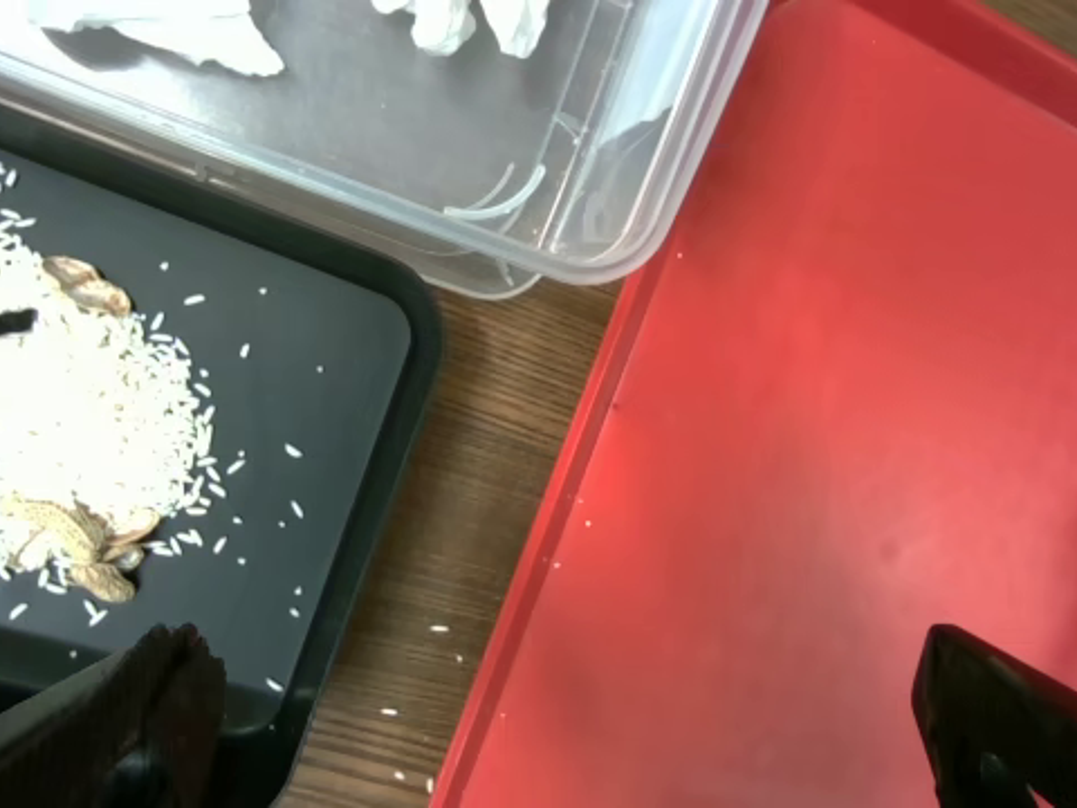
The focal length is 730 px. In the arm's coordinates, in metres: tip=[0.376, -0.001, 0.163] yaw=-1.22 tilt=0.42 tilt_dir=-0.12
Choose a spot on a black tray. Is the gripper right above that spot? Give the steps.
Black tray: pixel (346, 315)
Where the gripper would land: (471, 459)
Error right in the image ≈ -0.042 m
Error up in the image ≈ 0.051 m
Image right, in the arm's axes = (cos(yaw), sin(yaw)) = (cos(-1.22), sin(-1.22)) = (0.344, -0.939)
Image up, in the arm's axes = (-sin(yaw), cos(yaw)) = (0.939, 0.344)
Move = error right · image right + error up · image up = -0.042 · (0.344, -0.939) + 0.051 · (0.939, 0.344) = (0.033, 0.057) m
New position = tip + move = (0.376, -0.001) + (0.033, 0.057) = (0.409, 0.056) m
Length of the move = √(0.033² + 0.057²) = 0.066 m
Lined up (within 0.02 m)? 0.066 ≥ 0.02, so no
